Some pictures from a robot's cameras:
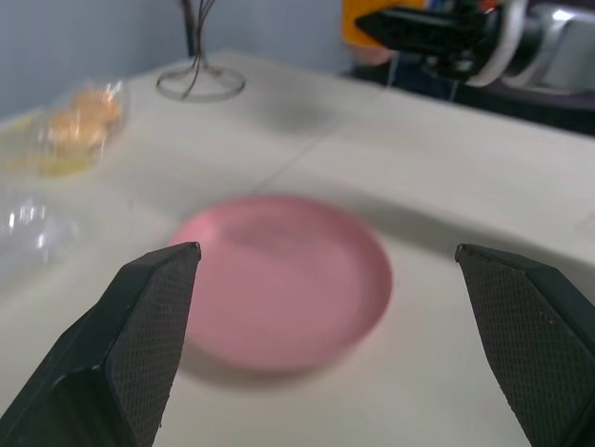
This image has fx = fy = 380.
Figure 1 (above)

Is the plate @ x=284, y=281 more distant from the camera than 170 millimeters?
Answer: Yes.
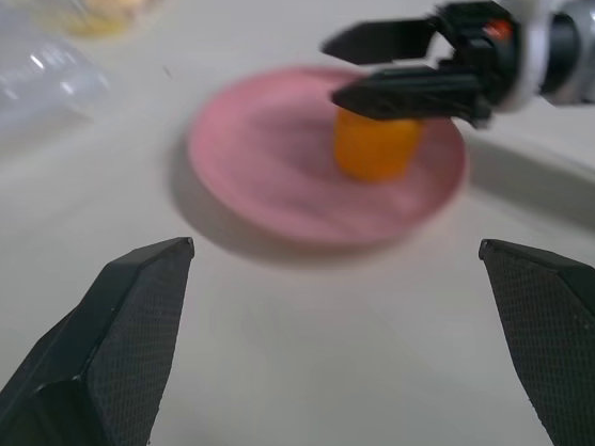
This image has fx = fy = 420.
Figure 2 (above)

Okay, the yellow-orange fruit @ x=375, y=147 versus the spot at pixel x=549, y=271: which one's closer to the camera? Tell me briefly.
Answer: The spot at pixel x=549, y=271 is nearer the lens.
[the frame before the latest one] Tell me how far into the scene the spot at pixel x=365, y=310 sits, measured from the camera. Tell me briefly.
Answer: It's 311 millimeters away.
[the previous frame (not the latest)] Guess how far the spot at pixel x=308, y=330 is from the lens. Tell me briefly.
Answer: The spot at pixel x=308, y=330 sits about 294 millimeters away.
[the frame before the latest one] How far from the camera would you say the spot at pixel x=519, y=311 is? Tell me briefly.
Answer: The spot at pixel x=519, y=311 sits about 75 millimeters away.
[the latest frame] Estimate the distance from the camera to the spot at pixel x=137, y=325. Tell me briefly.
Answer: It's 69 millimeters away.
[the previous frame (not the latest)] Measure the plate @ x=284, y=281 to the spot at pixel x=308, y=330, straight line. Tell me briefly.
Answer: Roughly 55 millimeters in a straight line.
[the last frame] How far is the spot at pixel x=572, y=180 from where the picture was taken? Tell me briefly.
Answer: It's about 321 millimeters away.
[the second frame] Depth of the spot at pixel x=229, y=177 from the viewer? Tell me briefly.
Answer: It's about 294 millimeters away.
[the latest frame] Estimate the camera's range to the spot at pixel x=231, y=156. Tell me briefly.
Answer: Depth: 310 millimeters.
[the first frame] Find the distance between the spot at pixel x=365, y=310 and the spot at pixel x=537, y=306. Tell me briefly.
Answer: 247 millimeters
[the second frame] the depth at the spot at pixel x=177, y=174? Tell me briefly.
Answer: Its depth is about 301 millimeters.
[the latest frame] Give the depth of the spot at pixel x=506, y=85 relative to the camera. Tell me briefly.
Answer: Around 220 millimeters.
